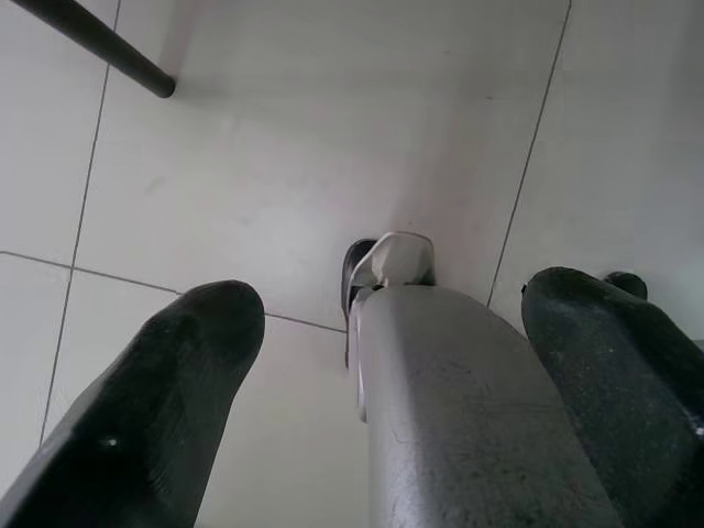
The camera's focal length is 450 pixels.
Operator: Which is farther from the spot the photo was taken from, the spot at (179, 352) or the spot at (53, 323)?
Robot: the spot at (53, 323)
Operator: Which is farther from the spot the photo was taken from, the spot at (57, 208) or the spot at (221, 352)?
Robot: the spot at (57, 208)
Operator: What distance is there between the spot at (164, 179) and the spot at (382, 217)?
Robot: 30.0 cm
